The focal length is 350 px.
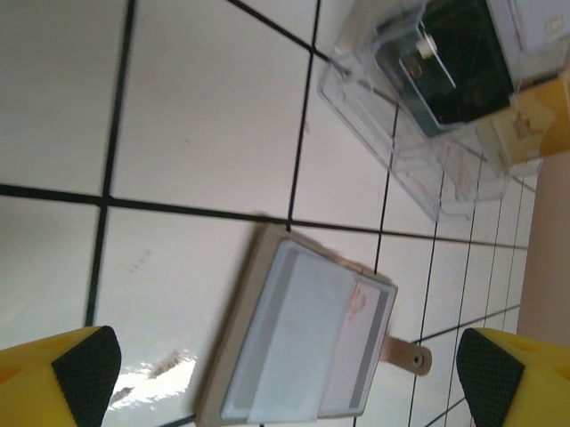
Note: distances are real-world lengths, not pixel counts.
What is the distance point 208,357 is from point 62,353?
0.108 metres

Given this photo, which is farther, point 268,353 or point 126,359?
point 268,353

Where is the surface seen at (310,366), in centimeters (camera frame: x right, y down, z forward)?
(1.6, 9.1, 21.1)

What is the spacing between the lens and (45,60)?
0.382 ft

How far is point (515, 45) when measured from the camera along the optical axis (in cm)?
21.6

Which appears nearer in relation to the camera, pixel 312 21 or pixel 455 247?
pixel 312 21

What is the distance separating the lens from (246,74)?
0.172 metres

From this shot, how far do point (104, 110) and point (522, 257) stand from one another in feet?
2.182

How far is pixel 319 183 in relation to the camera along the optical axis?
21.6cm

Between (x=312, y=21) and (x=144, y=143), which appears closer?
(x=144, y=143)

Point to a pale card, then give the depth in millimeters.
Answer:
[307,343], 206 millimeters

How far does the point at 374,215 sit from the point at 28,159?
21.3cm

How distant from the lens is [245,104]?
17.3cm

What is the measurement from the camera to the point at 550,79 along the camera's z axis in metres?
0.224

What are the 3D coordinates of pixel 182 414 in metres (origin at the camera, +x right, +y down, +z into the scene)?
(-0.048, 0.095, 0.166)

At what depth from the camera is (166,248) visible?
0.501ft

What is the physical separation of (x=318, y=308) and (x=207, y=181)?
0.100 m

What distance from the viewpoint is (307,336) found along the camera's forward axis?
20.5 centimetres
